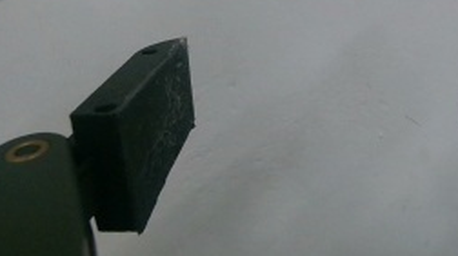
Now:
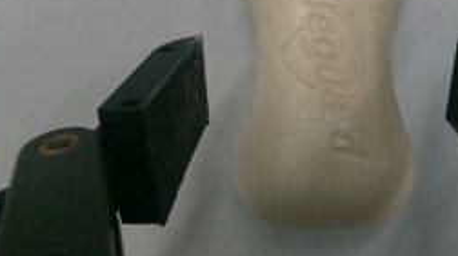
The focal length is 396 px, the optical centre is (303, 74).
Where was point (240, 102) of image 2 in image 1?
out of view
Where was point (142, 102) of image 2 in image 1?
on the gripper
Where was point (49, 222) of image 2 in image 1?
on the gripper
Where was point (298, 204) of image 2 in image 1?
out of view
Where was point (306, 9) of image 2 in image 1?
out of view
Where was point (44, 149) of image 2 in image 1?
on the gripper
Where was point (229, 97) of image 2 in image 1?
out of view
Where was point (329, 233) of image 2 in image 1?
out of view
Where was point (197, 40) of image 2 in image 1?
on the gripper
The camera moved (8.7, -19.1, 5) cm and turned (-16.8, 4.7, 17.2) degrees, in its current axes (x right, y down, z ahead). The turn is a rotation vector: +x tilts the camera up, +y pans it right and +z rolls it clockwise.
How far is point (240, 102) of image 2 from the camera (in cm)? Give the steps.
Same point in image 1: out of view, so can't triangulate
Depth ≈ 13.3 cm
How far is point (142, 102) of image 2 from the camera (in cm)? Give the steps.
Same point in image 1: it moves with the camera, so can't triangulate
Depth ≈ 7.1 cm
